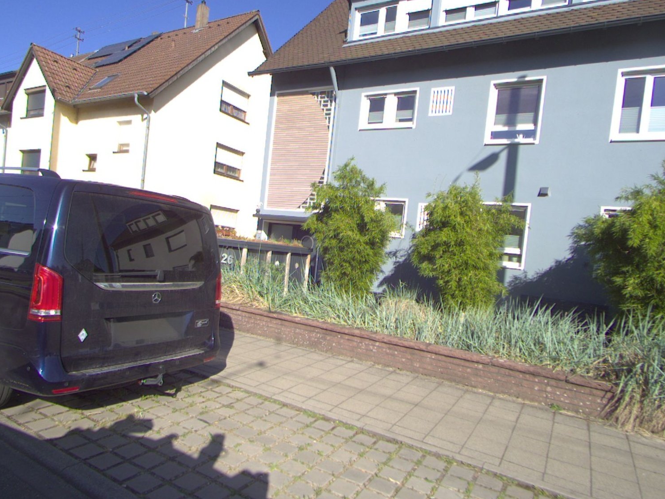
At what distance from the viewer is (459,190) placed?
929cm

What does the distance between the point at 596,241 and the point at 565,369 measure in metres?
4.07

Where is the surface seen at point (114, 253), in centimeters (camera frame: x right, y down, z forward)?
(-162, 3, 320)

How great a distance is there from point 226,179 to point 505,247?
14.7 meters

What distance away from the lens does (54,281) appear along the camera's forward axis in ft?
9.76

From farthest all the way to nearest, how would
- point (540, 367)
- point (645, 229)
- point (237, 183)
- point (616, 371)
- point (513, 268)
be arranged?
point (237, 183) → point (513, 268) → point (645, 229) → point (540, 367) → point (616, 371)

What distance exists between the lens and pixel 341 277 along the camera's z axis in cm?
1031

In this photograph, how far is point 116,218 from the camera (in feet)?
10.9

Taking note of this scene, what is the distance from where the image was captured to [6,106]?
20.5 meters

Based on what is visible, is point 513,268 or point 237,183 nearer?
point 513,268

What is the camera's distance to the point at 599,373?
4939 millimetres

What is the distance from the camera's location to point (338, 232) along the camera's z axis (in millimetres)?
9818

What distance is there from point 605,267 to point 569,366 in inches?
147

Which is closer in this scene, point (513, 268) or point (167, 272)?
point (167, 272)

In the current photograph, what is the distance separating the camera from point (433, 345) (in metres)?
5.89

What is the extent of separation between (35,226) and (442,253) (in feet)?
24.4

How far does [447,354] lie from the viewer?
17.5ft

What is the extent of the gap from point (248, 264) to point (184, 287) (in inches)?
174

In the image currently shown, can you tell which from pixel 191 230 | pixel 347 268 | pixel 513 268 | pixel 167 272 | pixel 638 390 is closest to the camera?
pixel 167 272

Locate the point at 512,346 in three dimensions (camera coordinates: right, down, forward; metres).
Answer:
(2.21, 1.14, 5.47)

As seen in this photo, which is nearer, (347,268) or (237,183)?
(347,268)

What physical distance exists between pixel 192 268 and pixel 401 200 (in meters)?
8.77

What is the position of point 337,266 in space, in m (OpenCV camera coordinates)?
(0.11, 0.39, 10.20)
